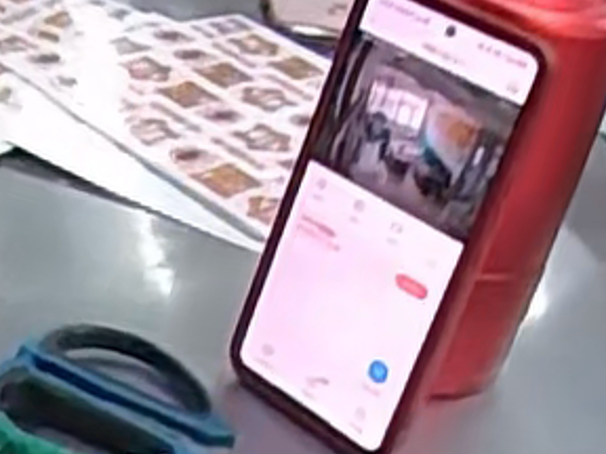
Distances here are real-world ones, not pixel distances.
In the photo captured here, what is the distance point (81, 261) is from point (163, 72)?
0.695 feet

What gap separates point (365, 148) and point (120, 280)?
0.16 m

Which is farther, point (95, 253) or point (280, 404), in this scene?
point (95, 253)

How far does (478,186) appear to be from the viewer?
481 millimetres

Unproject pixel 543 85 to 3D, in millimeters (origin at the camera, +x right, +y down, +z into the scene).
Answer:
(84, -50, 482)

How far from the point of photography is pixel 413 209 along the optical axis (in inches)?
19.63

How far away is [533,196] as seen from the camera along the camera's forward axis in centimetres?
51.7

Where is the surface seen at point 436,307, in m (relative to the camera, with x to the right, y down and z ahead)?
(0.048, 0.029, 0.495)

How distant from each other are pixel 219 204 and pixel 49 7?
0.24 m

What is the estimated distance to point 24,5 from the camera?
2.674 feet

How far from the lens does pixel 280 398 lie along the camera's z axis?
531mm

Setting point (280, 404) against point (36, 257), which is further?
point (36, 257)

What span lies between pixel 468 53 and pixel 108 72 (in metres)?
0.34

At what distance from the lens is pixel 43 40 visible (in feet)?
2.58

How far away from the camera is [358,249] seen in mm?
511

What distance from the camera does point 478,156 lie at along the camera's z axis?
0.48 meters

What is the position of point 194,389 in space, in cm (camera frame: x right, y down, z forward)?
(-4.1, 6.2, 51.3)

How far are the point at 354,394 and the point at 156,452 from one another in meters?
0.08

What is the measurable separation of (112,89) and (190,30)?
0.13m

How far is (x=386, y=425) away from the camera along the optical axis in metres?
0.51

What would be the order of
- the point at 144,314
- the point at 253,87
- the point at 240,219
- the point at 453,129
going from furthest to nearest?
the point at 253,87
the point at 240,219
the point at 144,314
the point at 453,129

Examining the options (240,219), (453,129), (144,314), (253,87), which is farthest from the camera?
(253,87)

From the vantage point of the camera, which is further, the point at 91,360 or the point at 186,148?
the point at 186,148
